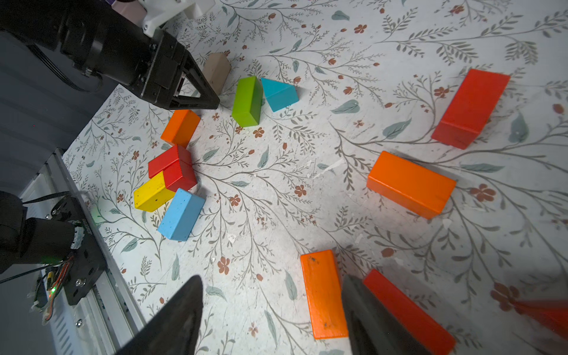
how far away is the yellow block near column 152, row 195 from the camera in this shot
282 mm
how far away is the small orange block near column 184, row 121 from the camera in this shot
317 mm
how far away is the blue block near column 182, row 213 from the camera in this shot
251 mm
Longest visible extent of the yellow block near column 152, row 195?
57 mm
